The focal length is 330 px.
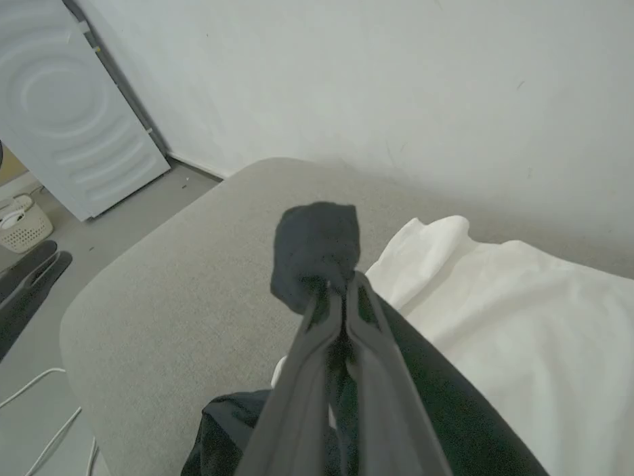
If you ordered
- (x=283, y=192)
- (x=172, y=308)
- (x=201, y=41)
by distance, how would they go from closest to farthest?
(x=172, y=308), (x=283, y=192), (x=201, y=41)

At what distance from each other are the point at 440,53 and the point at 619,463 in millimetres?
470

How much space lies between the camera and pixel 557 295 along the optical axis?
299 mm

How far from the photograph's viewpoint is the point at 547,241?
0.36 metres

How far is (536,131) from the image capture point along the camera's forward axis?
40.9cm

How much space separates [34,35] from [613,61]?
166.6cm

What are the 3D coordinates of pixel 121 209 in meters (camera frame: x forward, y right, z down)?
(1.576, -0.884, -0.127)

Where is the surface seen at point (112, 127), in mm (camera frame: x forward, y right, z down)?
(1468, -865, -467)

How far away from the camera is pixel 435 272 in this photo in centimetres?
33.9

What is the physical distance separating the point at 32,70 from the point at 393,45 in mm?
1403

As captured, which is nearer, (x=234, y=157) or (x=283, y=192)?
(x=283, y=192)

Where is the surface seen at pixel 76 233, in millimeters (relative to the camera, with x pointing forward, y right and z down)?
(1549, -1064, -19)

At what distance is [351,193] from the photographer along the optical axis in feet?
1.75

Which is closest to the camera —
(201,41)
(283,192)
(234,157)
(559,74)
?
(559,74)

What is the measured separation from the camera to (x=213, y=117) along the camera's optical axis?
113.1cm

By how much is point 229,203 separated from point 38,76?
119.4 centimetres

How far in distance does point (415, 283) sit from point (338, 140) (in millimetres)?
477

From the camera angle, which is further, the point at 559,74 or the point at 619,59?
the point at 559,74

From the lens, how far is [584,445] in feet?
0.69

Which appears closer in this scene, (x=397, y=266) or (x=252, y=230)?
(x=397, y=266)

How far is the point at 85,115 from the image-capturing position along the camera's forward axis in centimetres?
139.1

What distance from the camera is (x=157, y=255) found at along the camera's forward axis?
0.56 m

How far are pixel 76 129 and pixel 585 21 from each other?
1661 mm
